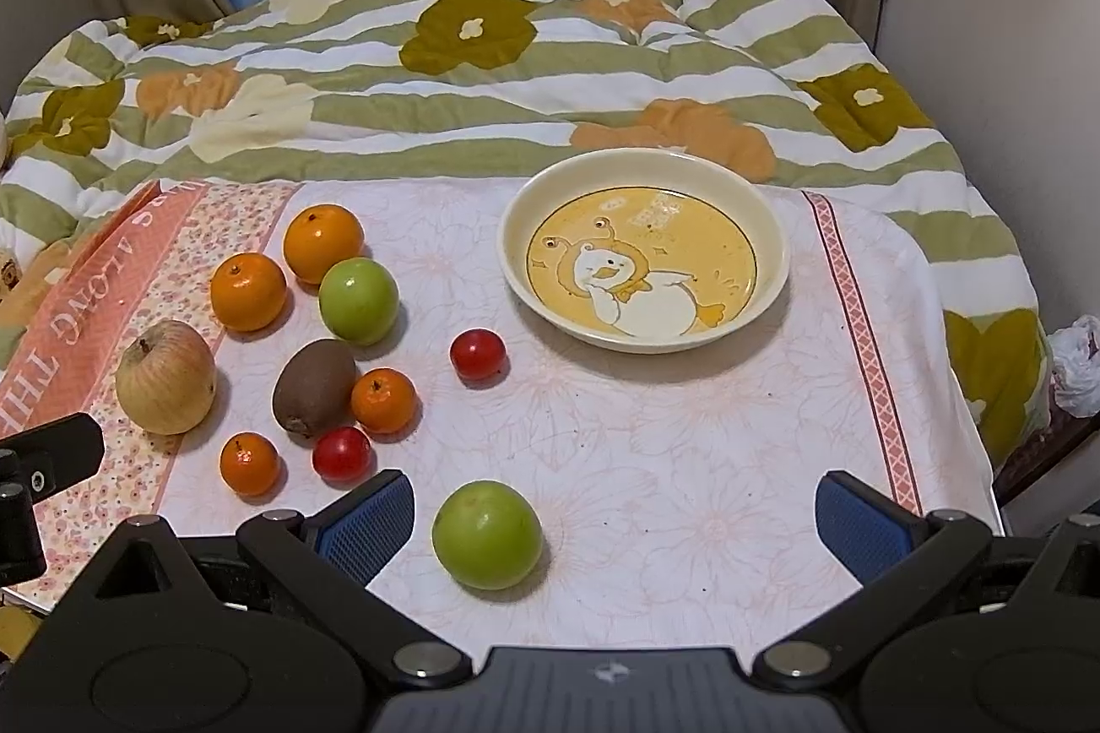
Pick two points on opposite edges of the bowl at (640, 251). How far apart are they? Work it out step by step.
Real span ≈ 19.4 cm
Edges: (498, 251), (787, 251)
Apparent span = 787 − 498 = 289 px
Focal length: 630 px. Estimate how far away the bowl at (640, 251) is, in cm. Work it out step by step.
Distance = focal length × real span ÷ apparent span = 630 × 19.4 ÷ 289 = 42.3 cm
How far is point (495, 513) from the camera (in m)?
0.28
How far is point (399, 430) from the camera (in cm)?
35.4
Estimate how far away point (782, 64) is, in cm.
104.2
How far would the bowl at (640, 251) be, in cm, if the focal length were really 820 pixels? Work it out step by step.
Distance = focal length × real span ÷ apparent span = 820 × 19.4 ÷ 289 = 55.0 cm
